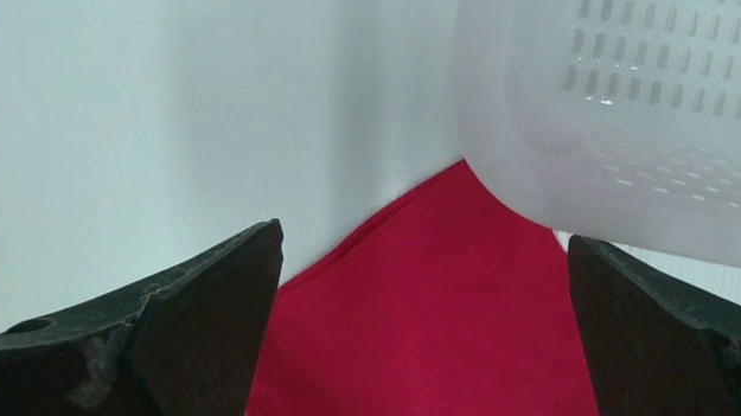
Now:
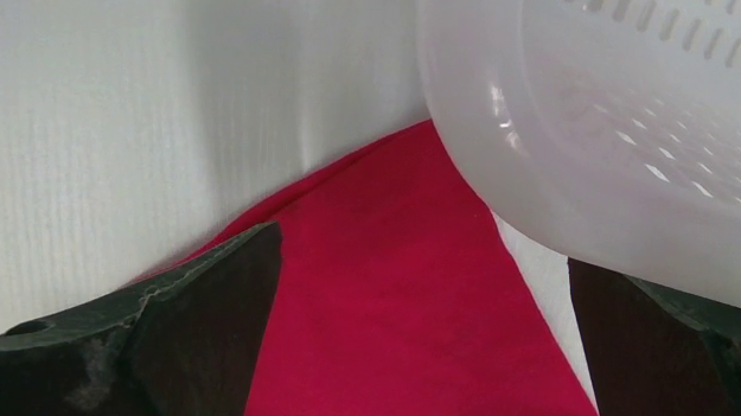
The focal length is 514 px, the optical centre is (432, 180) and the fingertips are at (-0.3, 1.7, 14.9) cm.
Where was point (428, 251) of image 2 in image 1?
[498, 253]
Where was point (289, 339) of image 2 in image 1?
[395, 331]
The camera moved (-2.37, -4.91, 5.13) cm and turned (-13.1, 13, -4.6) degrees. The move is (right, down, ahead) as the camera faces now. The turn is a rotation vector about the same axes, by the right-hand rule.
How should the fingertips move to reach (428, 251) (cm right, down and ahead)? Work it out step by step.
Match in image 1: (498, 253)
Lens distortion: small
Without the rotation = (498, 253) rotated by (13.1, -13, 4.6) degrees = (379, 135)
Shift in y = 135 - 251 = -116 px
Pixels from centre = 135 - 180 = -45 px
Depth = (focal length * move down - pixels from centre * move ahead) / shift = (514 * (-4.91) - (-45) * 5.13) / (-116) = (-2523.74 - (-230.85)) / (-116) = -2292.89 / (-116) = 19.8 cm
Right of the camera = (x - centre x) * depth / focal length = (428 - 432) * 19.8 / 514 = -0.2 cm
Down from the camera = (y - centre y) * depth / focal length = (251 - 180) * 19.8 / 514 = 2.7 cm
From the fingertips = (right, down, depth) - fingertips = (-0.2, 2.7, 19.8) - (-0.3, 1.7, 14.9) = (0.1, 1.0, 4.9) cm
Between the fingers? no
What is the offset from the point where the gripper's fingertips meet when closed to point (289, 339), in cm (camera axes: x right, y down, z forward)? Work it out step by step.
Match in image 1: (395, 331)
Lens distortion: small
Without the rotation = (395, 331) rotated by (13.1, -13, 4.6) degrees = (270, 205)
Shift in y = 205 - 339 = -134 px
Pixels from centre = 205 - 180 = 25 px
Depth = (focal length * move down - pixels from centre * move ahead) / shift = (514 * (-4.91) - 25 * 5.13) / (-134) = (-2523.74 - 128.25) / (-134) = -2651.99 / (-134) = 19.8 cm
Right of the camera = (x - centre x) * depth / focal length = (289 - 432) * 19.8 / 514 = -5.5 cm
Down from the camera = (y - centre y) * depth / focal length = (339 - 180) * 19.8 / 514 = 6.1 cm
From the fingertips = (right, down, depth) - fingertips = (-5.5, 6.1, 19.8) - (-0.3, 1.7, 14.9) = (-5.2, 4.4, 4.9) cm
Between the fingers? no
